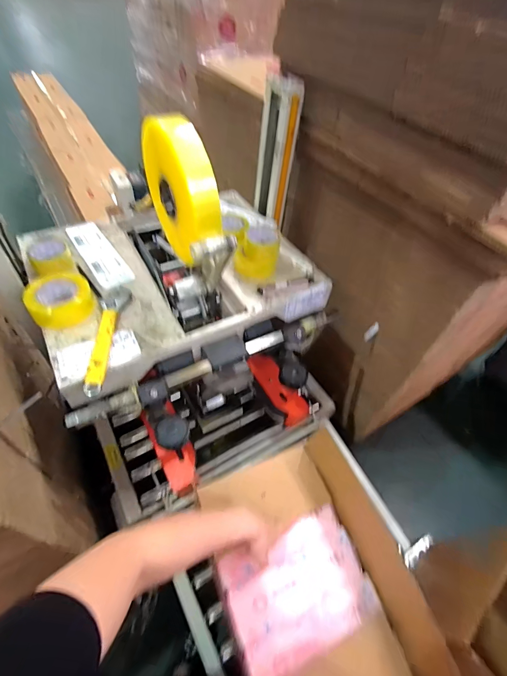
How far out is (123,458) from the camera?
934 millimetres

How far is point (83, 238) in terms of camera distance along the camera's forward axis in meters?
0.90

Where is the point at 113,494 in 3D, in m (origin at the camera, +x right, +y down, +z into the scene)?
(-0.382, 0.427, 0.893)

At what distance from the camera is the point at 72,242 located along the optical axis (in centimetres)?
87.4

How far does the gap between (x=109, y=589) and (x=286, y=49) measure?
44.26 inches

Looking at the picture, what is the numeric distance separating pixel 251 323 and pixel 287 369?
0.521 ft

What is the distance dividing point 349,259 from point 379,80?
0.46 metres

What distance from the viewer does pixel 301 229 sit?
3.738ft

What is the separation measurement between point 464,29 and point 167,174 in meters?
0.54

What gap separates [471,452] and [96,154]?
2434mm

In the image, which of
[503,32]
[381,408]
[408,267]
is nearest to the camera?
[503,32]

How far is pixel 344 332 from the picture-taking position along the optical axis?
3.753 feet

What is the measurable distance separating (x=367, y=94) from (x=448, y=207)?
0.990 ft

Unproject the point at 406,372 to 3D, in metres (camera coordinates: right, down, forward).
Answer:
(0.462, 0.105, 0.990)

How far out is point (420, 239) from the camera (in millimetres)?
779

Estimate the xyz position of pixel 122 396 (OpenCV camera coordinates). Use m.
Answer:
(-0.267, 0.120, 0.668)

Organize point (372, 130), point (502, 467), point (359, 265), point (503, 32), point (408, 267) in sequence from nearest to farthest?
point (503, 32), point (372, 130), point (408, 267), point (359, 265), point (502, 467)

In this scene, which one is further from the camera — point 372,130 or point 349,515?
point 372,130

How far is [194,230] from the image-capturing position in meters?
0.58

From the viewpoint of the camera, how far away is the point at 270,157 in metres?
0.95

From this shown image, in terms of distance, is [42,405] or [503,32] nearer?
[503,32]

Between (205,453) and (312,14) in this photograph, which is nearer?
(312,14)

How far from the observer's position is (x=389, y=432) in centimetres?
169.7
